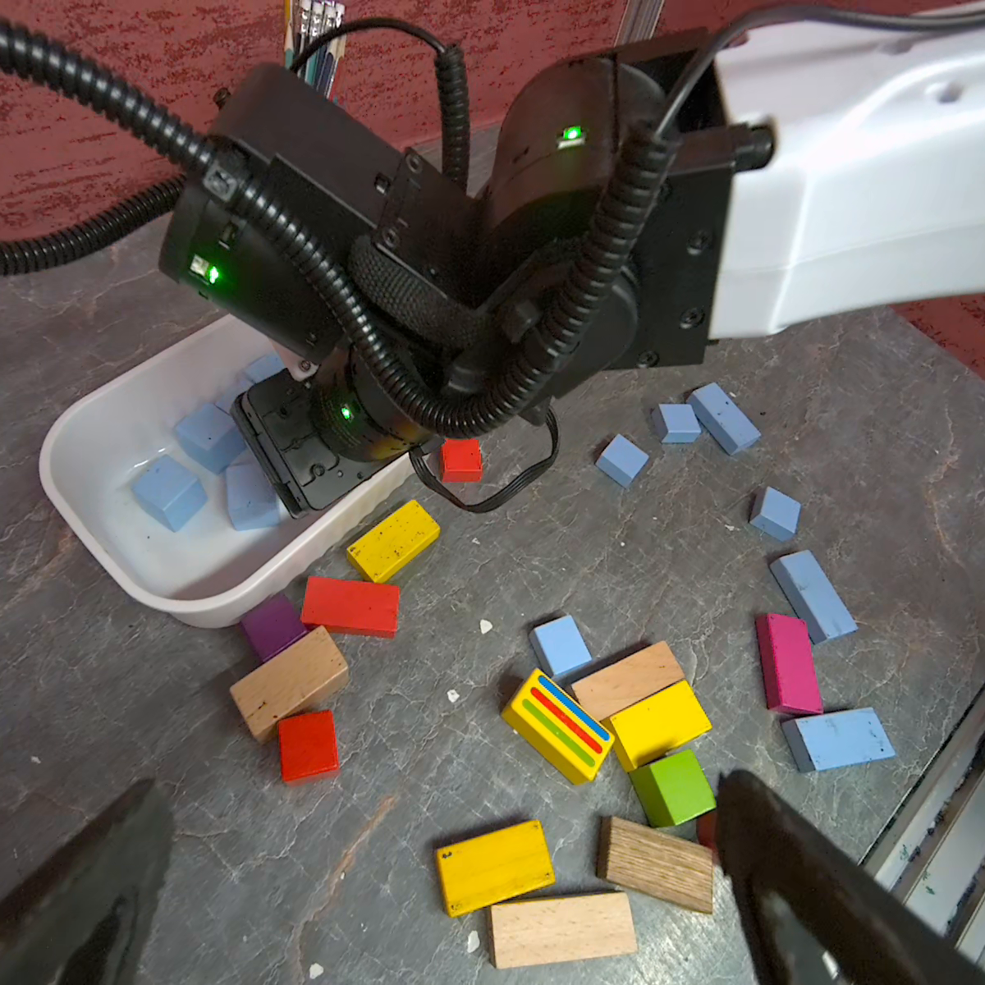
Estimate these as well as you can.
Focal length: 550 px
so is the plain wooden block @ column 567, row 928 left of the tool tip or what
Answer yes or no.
no
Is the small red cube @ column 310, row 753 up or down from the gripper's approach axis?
down
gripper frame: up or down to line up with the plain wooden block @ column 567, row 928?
down
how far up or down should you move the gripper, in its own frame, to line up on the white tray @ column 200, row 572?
down 12.2 cm
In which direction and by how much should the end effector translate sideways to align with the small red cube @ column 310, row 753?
left 7.1 cm
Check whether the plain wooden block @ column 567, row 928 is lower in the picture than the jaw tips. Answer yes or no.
yes
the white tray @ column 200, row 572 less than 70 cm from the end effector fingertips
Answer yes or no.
yes
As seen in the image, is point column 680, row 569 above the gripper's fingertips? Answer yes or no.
yes
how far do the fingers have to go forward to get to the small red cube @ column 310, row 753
14.0 cm
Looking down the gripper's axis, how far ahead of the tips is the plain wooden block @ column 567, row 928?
9.5 cm
